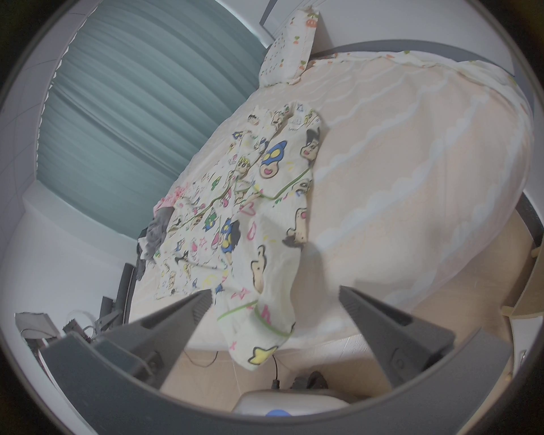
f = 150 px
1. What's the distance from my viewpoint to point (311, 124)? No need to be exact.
0.20m.
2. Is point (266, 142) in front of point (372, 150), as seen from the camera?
Nope.
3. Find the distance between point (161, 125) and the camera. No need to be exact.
1.15m.
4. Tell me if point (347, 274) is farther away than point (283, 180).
Nope.
